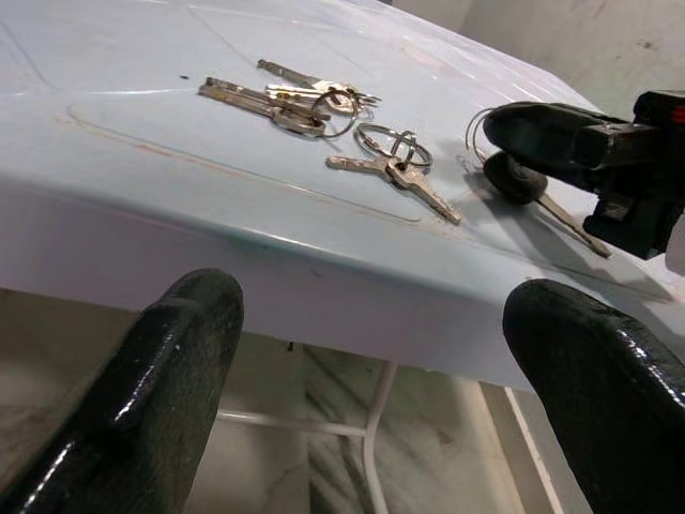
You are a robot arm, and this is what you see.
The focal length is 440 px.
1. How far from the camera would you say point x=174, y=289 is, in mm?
85 millimeters.
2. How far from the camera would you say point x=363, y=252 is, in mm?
139 millimeters.
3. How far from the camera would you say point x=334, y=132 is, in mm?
209 millimeters.
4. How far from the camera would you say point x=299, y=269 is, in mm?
131 millimeters.
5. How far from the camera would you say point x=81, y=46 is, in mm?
181 millimeters.
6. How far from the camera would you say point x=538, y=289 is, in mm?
92 millimeters.
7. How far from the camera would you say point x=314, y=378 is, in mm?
Close to 938 millimeters.
